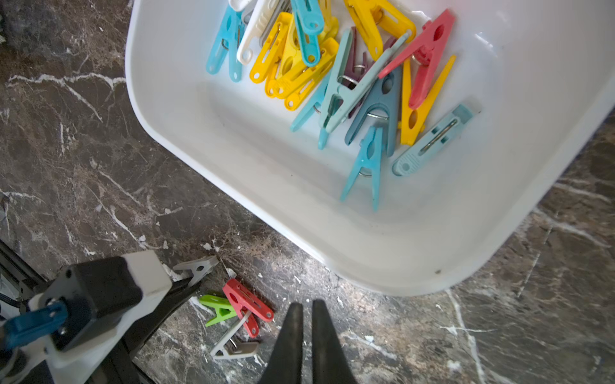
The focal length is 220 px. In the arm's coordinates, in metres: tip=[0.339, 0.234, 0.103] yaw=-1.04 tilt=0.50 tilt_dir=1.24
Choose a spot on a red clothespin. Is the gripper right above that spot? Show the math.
Red clothespin: at (428, 45)
Where the gripper would land: (344, 246)
Gap right in the image ≈ 0.051 m
Gap up in the image ≈ 0.128 m
Image right, in the arm's axes = (cos(yaw), sin(yaw)) = (cos(-1.04), sin(-1.04)) = (0.506, -0.862)
Image up, in the arm's axes = (-sin(yaw), cos(yaw)) = (0.862, 0.506)
Move = gap right × image right + gap up × image up = 0.051 × (0.506, -0.862) + 0.128 × (0.862, 0.506) = (0.136, 0.021) m
Target = tip + move = (0.339, 0.234) + (0.136, 0.021) = (0.475, 0.255) m
Length of the move = √(0.136² + 0.021²) = 0.138 m
Lined up (within 0.02 m)? 0.138 ≥ 0.02, so no
